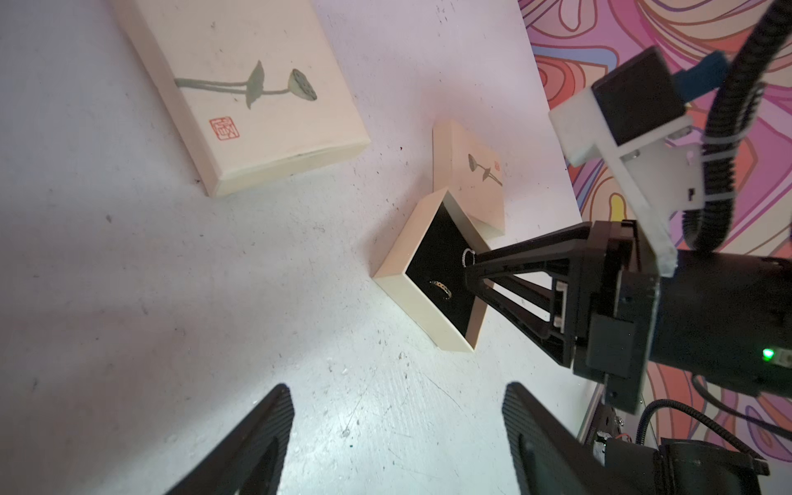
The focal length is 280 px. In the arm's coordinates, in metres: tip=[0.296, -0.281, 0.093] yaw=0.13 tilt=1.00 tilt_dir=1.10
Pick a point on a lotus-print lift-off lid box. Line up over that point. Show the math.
Lotus-print lift-off lid box: at (240, 62)
Spot straight below the gripper: (302, 376)
Gap right in the picture ≈ -0.059 m
Gap up in the picture ≈ 0.131 m
Picture right, in the arm's axes = (cos(yaw), sin(yaw)) = (cos(0.13), sin(0.13)) = (0.992, 0.130)
Picture up, in the arm's axes = (-sin(yaw), cos(yaw)) = (-0.130, 0.992)
Move = gap right × picture right + gap up × picture up = -0.059 × (0.992, 0.130) + 0.131 × (-0.130, 0.992) = (-0.076, 0.122) m
Target = tip + move = (0.296, -0.281) + (-0.076, 0.122) = (0.220, -0.159) m
Distance to move = √((-0.076)² + 0.122²) = 0.144 m
Lined up before moving (within 0.02 m)? 0.144 ≥ 0.02, so no
